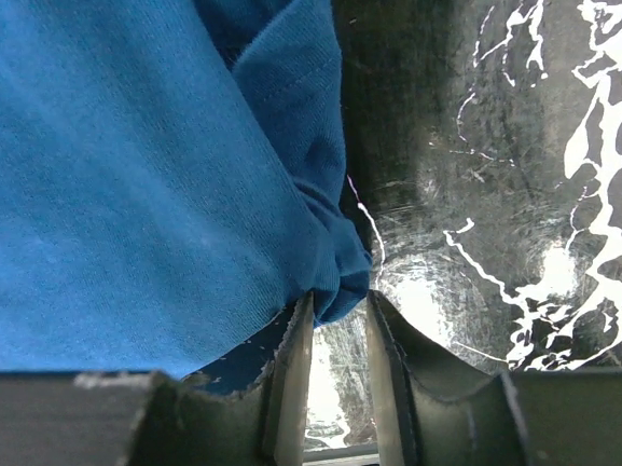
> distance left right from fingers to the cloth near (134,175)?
Left: 0.062m.
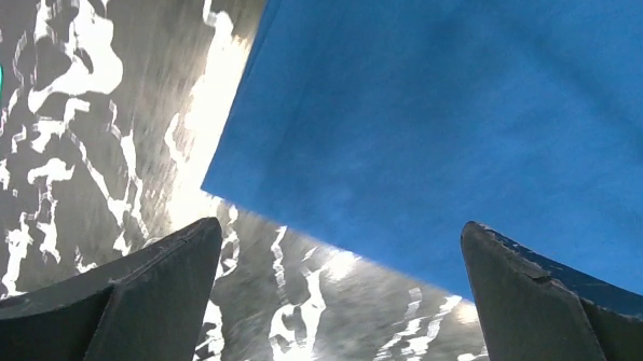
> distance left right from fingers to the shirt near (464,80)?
Right: 0.055m.
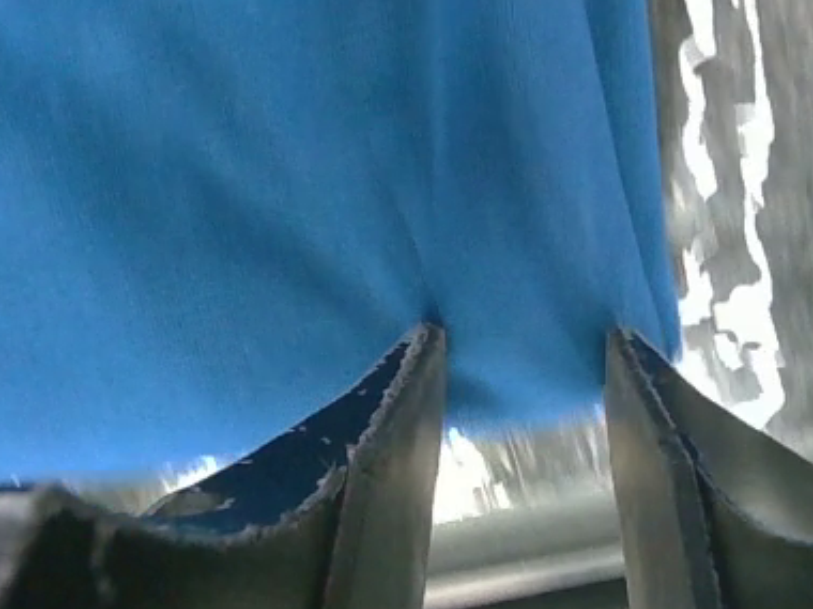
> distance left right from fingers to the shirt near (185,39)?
Left: 0.051m.
